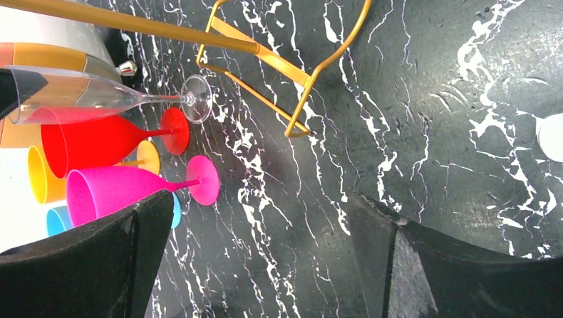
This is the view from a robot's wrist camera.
<question>ok so the point at (109, 30) and the point at (46, 70), which one is further away from the camera in this shot
Answer in JSON.</question>
<answer>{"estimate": "point at (109, 30)"}</answer>
<question>What is the distance between the camera and the point at (534, 130), in metres? Answer in JSON.</question>
<answer>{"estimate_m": 0.220}</answer>
<question>ok so the point at (485, 287) and the point at (276, 242), which one is further away from the camera in this shot
Answer in JSON.</question>
<answer>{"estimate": "point at (276, 242)"}</answer>
<question>Give the depth of the point at (23, 83) relative to the camera. (Unit: metres) Answer in JSON.</question>
<answer>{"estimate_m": 0.265}</answer>
<question>Distance between the point at (124, 193) and the point at (276, 242) please
(Unit: metres) Answer in JSON.</question>
<answer>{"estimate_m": 0.185}</answer>
